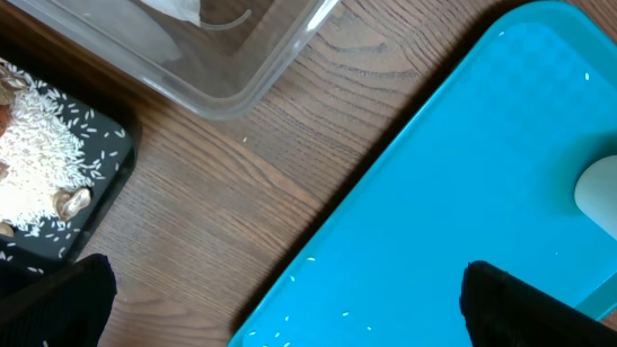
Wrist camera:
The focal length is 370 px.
Before grasping the teal tray at (459,199), does the gripper need to go left?
A) Yes
B) No
B
How far ahead along the tool axis is the teal tray at (459,199) from the TCP?
A) 9.3 centimetres
B) 18.4 centimetres
C) 4.7 centimetres
B
